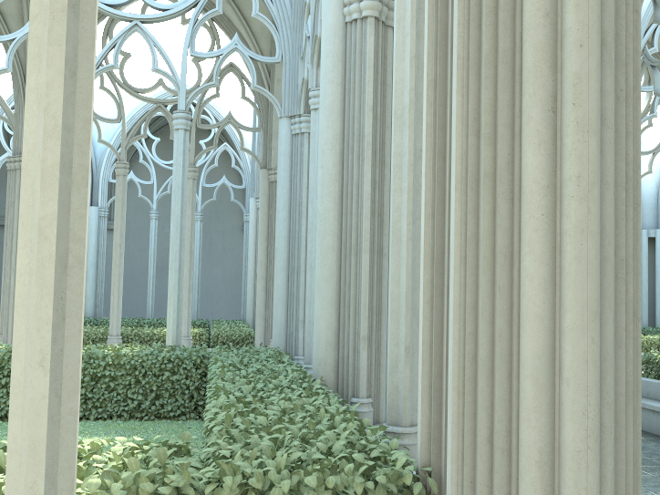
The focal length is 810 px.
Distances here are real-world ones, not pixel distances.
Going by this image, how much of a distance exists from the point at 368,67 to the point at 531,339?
13.8 ft

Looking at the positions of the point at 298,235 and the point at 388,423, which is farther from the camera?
the point at 298,235

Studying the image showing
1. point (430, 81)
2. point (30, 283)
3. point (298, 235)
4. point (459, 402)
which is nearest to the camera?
point (30, 283)

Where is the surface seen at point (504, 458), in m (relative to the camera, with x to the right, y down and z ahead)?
(0.58, 0.69, 2.64)

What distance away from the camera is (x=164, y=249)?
2792 centimetres

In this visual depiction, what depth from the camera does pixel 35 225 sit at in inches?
99.8

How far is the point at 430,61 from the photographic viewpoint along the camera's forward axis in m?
3.22

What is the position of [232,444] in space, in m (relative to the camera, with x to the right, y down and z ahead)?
(-0.47, 0.94, 3.90)

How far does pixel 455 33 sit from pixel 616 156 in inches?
28.0

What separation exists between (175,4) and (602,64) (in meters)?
9.35

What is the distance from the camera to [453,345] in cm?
275

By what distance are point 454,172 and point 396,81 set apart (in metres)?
2.38

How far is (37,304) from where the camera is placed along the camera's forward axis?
2501 millimetres

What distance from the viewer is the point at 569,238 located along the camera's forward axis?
2.54 metres

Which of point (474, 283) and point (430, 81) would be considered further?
point (430, 81)

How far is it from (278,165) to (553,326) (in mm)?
8862

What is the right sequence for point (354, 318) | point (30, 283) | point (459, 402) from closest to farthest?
point (30, 283), point (459, 402), point (354, 318)

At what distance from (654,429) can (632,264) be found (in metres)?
7.89

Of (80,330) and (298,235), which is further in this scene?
(298,235)

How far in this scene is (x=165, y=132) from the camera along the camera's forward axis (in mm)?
28168

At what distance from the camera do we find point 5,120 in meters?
15.3

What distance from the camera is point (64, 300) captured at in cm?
255

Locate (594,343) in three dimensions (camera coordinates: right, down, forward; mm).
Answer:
(835, 302, 2512)
